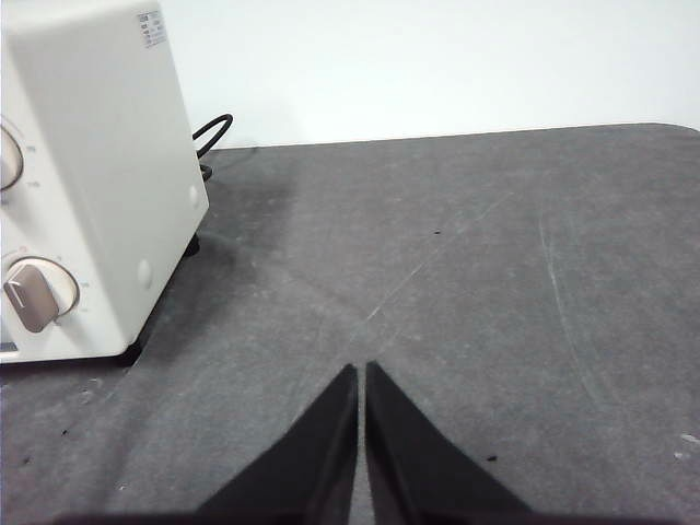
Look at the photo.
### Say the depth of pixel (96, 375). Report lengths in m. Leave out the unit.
0.317

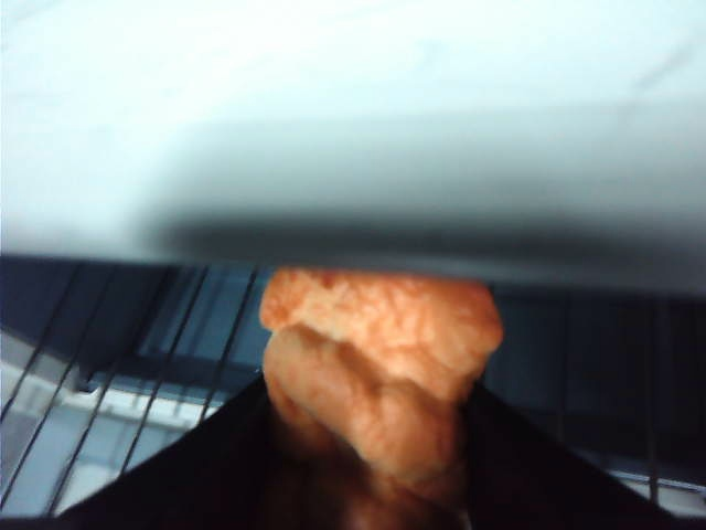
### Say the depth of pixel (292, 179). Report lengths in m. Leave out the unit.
0.065

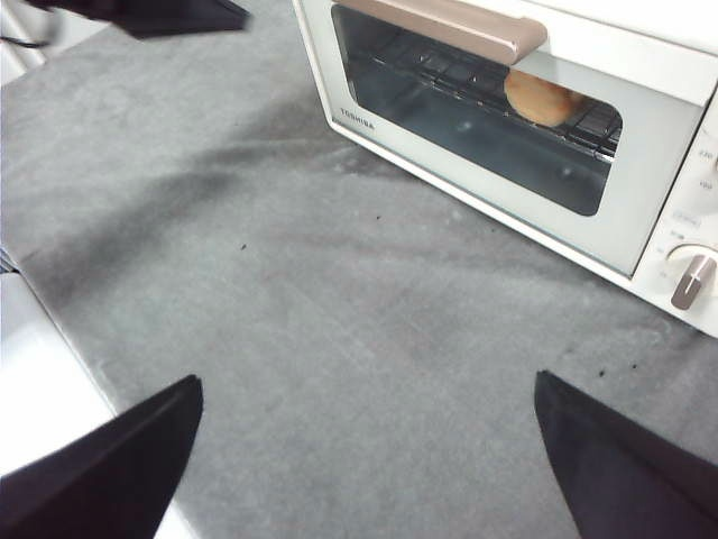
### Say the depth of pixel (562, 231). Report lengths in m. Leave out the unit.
0.358

